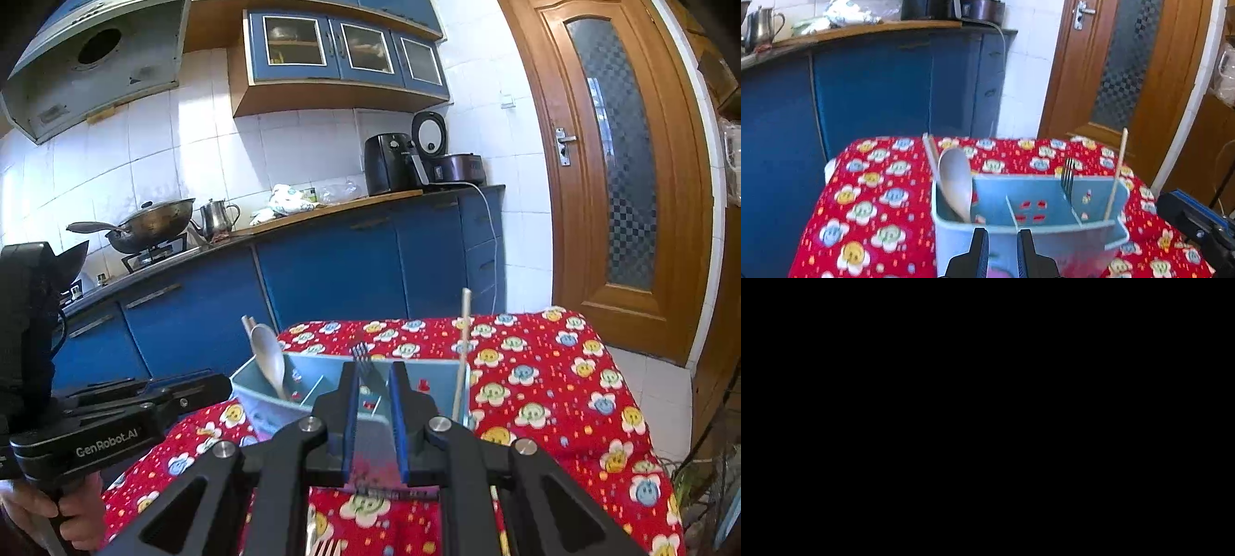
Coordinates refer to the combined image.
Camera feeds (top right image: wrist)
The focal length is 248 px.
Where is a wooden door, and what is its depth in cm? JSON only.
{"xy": [1130, 37], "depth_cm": 111.5}
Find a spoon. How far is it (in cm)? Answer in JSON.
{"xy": [954, 178], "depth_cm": 19.7}
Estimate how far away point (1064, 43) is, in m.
1.273
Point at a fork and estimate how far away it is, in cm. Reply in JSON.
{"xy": [1066, 178], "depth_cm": 21.9}
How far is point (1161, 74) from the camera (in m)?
1.142
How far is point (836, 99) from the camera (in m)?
0.488
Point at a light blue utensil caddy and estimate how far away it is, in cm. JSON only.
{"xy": [1094, 239], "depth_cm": 19.4}
